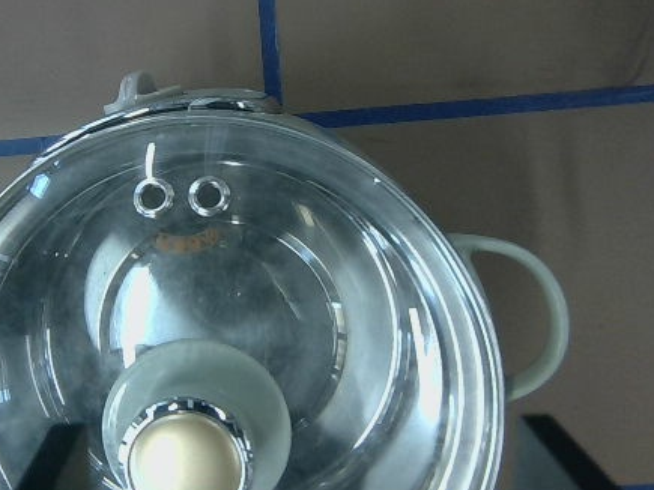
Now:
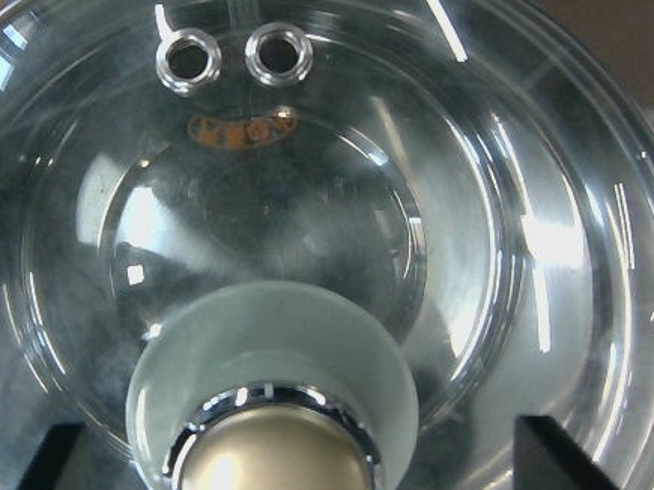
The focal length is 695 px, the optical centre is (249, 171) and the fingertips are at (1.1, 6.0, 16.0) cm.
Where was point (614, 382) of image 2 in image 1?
[452, 431]
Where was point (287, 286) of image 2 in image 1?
[210, 343]
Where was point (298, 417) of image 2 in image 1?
[207, 422]
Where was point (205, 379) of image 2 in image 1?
[152, 395]
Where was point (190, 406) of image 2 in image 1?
[141, 409]
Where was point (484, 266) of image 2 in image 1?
[390, 343]
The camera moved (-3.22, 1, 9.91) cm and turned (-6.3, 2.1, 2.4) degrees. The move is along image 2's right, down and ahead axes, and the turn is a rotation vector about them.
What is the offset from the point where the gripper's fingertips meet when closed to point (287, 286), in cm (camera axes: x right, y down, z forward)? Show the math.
Match in image 1: (210, 343)
Lens distortion: small
With the camera's turn undone = (210, 343) rotated by (6.3, -2.1, -2.4) degrees = (191, 266)
Parallax in x = 191 - 287 = -96 px
Pixels from centre = 191 - 249 = -58 px
Depth = (focal length * move right - pixels from centre * move ahead) / parallax = (695 * (-3.22) - (-58) * 9.91) / (-96) = (-2237.9 - (-574.78)) / (-96) = -1663.12 / (-96) = 17.3 cm
Right of the camera = (x - centre x) * depth / focal length = (287 - 249) * 17.3 / 695 = 0.9 cm
Down from the camera = (y - centre y) * depth / focal length = (286 - 171) * 17.3 / 695 = 2.9 cm
Offset = (right, down, depth) - fingertips = (0.9, 2.9, 17.3) - (1.1, 6.0, 16.0) = (-0.2, -3.1, 1.3) cm
Between the fingers? no
